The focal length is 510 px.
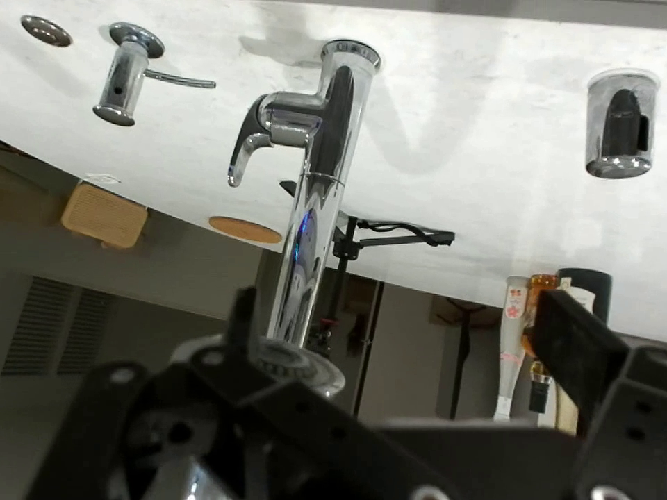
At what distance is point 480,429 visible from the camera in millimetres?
95

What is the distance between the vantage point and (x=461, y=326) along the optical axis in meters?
5.19

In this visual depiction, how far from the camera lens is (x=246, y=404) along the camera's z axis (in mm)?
92

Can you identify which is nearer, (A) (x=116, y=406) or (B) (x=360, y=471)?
(B) (x=360, y=471)

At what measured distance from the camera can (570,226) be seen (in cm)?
76.0

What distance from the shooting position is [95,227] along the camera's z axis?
290.8 centimetres

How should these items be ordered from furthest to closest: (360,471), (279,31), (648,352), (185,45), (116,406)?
(185,45), (279,31), (648,352), (116,406), (360,471)

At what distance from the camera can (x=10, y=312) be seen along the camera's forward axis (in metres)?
5.71

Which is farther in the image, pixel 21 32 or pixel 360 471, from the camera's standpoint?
pixel 21 32

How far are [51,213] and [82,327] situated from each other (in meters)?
3.02

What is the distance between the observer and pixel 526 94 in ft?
1.46

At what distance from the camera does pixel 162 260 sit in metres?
5.80

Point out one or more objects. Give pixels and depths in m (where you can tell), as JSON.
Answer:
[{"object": "spout", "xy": [319, 371]}, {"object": "faucet", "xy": [337, 125], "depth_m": 0.402}, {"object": "soap dispenser", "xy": [122, 82], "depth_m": 0.448}, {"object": "black tripod", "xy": [347, 244], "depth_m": 0.959}]

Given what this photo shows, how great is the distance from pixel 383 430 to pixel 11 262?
21.454ft

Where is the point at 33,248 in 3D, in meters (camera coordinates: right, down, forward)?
(-3.521, -0.021, 5.755)

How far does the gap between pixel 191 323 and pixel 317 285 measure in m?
7.45

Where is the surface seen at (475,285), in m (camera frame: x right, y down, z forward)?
(0.375, 0.093, 1.387)

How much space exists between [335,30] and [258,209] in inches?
26.50
